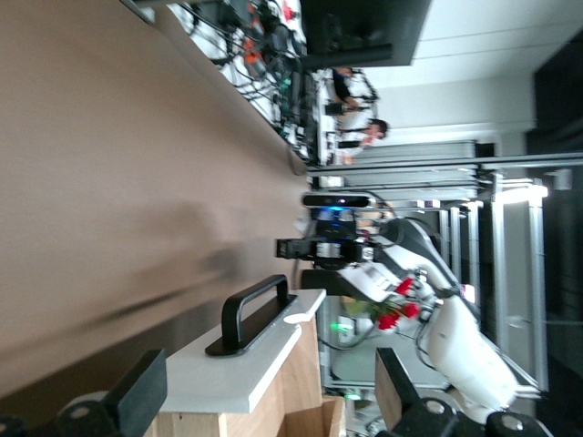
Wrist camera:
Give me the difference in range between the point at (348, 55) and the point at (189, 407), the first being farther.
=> ~0.753m
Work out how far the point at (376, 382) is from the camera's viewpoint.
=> ~0.144m
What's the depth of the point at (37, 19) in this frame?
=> ~0.272m
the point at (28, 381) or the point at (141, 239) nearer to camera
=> The point at (28, 381)
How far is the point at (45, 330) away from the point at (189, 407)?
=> ~0.136m
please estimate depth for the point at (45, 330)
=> ~0.267m
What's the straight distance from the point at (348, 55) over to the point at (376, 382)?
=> ~0.992m
